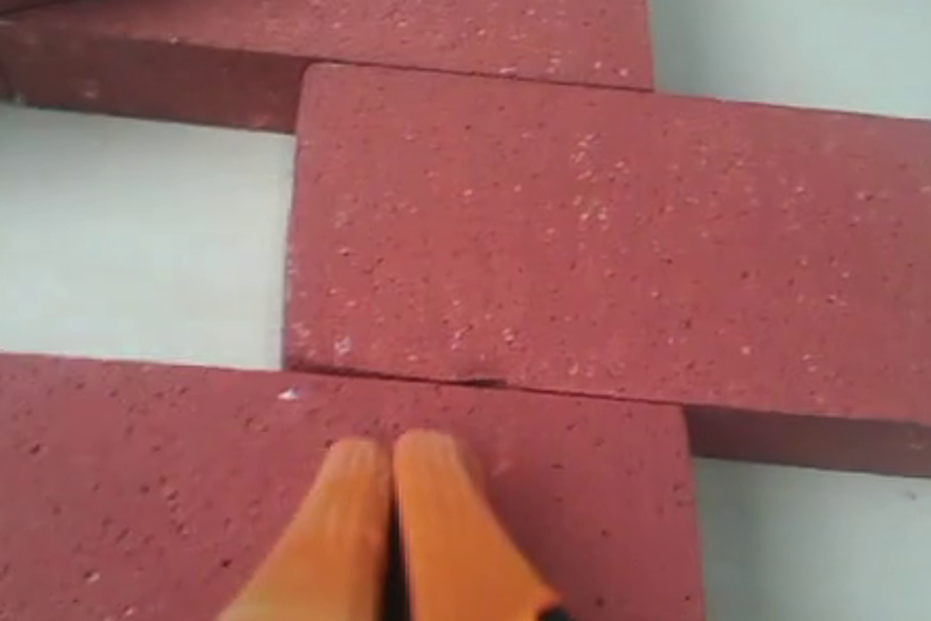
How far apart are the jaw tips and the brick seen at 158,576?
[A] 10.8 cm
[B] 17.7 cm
B

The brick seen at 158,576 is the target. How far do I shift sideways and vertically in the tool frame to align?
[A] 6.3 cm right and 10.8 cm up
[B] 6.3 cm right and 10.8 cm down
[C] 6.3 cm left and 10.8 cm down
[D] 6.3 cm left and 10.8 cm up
C

